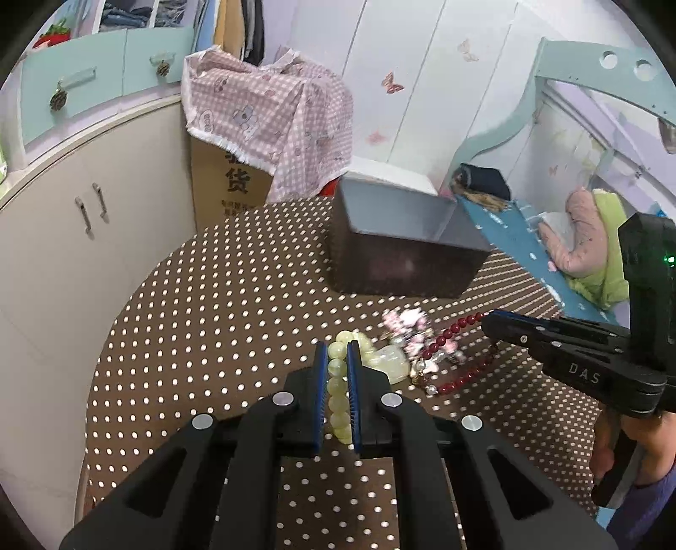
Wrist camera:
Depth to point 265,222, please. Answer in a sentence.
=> Point 265,222 sits about 11.1 in away.
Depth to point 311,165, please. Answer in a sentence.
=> Point 311,165 sits about 35.2 in away.
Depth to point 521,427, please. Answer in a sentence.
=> Point 521,427 sits about 6.5 in away.
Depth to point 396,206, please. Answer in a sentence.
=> Point 396,206 sits about 10.8 in away.
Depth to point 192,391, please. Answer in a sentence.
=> Point 192,391 sits about 5.7 in away.
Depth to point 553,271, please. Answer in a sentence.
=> Point 553,271 sits about 39.9 in away.
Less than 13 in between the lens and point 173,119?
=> no
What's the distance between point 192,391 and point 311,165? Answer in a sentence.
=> The distance is about 35.7 in.
